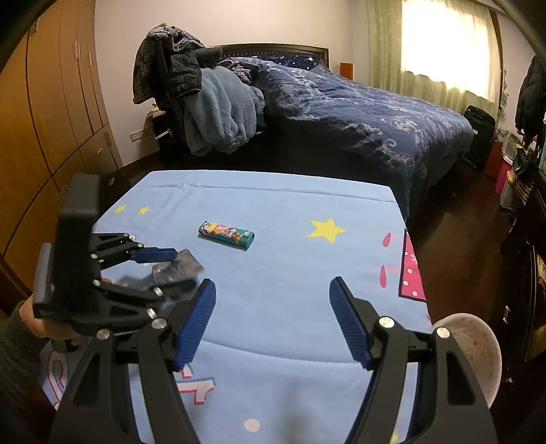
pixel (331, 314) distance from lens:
19.1 cm
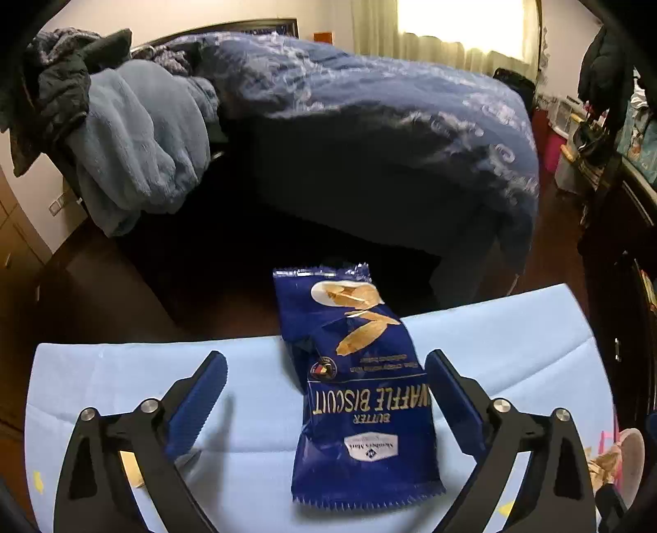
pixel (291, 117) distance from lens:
37.8 cm
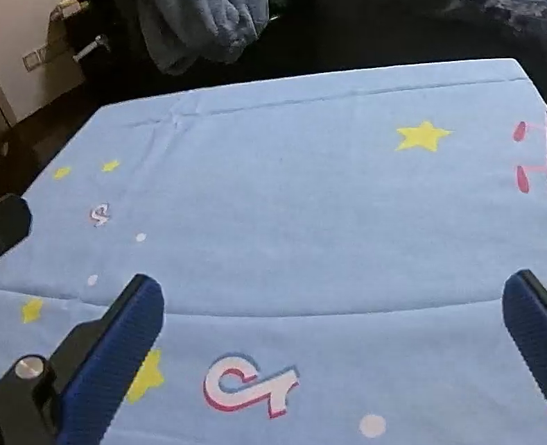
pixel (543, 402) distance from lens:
16.9 cm
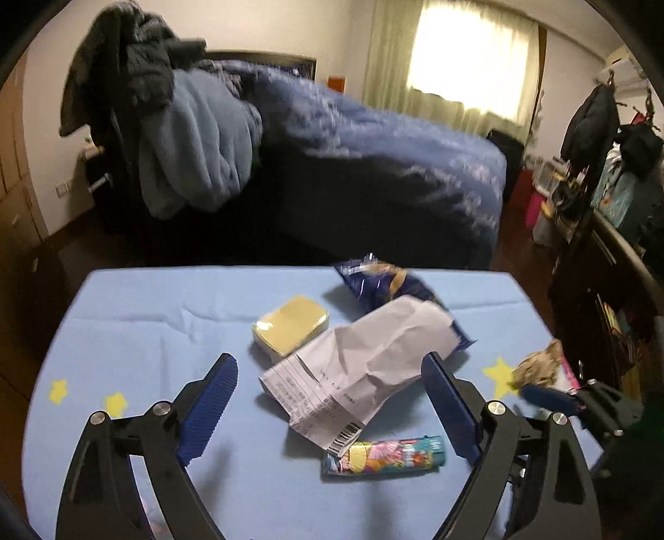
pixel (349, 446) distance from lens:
13.0 cm
